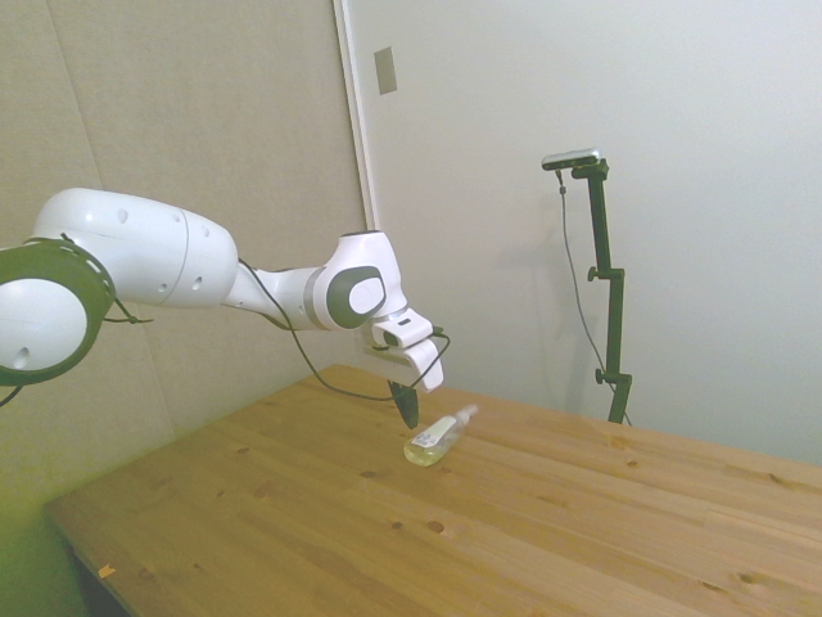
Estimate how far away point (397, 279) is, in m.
0.79
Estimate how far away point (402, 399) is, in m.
0.86
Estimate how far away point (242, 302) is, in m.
0.70
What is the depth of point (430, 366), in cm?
76.7
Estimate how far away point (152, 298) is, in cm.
51.4
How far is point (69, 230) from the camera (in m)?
0.44
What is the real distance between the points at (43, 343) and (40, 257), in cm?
6.6
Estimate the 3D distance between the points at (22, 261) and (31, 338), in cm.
5.8
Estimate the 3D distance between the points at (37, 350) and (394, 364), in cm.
51.4
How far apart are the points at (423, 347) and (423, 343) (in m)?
0.007
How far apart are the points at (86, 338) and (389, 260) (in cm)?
44.3
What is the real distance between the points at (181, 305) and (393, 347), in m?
0.33
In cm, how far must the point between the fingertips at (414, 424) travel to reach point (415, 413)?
2.8
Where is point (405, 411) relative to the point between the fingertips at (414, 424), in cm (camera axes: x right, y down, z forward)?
-1.6, -2.6, -1.8
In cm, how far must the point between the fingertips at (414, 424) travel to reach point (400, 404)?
4.7
